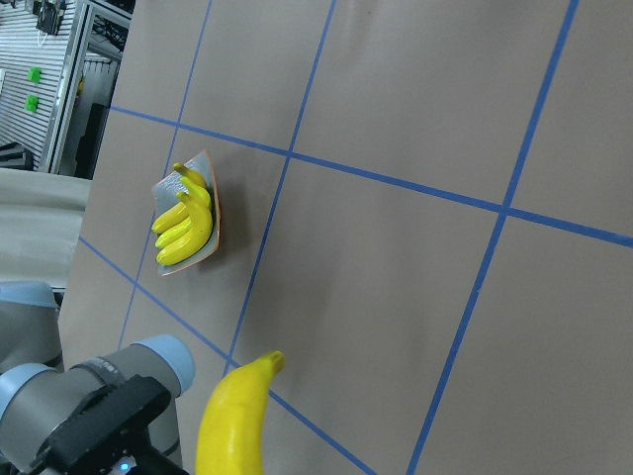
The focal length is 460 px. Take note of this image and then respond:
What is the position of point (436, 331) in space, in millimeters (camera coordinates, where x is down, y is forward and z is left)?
(125, 599, -157)

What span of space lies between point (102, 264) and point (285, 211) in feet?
2.081

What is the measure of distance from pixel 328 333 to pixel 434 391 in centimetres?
18.3

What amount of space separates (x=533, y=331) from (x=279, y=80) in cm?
58.3

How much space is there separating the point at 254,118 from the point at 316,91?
0.473 feet

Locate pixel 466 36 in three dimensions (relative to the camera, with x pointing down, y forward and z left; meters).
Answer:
(-0.269, 0.612, -0.201)

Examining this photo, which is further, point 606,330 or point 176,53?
point 176,53

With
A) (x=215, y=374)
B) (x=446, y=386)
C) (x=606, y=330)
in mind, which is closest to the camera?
(x=606, y=330)

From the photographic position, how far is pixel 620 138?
0.487 meters

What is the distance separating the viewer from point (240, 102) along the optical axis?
88.5 cm

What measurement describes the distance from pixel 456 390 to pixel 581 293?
0.621ft

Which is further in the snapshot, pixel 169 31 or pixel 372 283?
pixel 169 31

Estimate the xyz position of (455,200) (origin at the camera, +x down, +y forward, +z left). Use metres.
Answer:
(-0.047, 0.603, -0.183)

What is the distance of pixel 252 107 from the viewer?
2.830 feet

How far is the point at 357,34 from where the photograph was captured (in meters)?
0.729

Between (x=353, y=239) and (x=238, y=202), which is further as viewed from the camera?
(x=238, y=202)

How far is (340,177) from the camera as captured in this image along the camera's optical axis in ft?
2.377

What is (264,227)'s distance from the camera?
0.819m

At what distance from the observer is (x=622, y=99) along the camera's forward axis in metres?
0.489

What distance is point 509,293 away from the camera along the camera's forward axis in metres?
0.548

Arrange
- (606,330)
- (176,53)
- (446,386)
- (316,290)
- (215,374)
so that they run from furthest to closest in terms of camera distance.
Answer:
(176,53), (215,374), (316,290), (446,386), (606,330)

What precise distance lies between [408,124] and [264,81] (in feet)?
1.062

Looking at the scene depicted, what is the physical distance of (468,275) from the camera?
0.582 m
